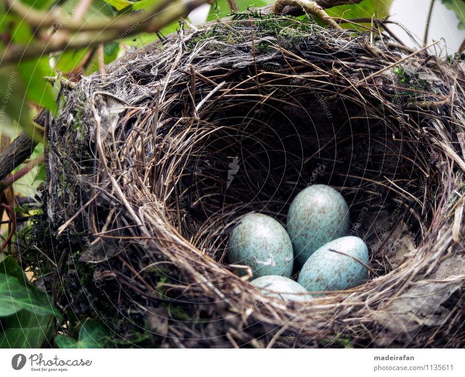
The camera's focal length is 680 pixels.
Query: The speckled egg located at (316, 219) width, in inches?
Result: ~0.8 inches
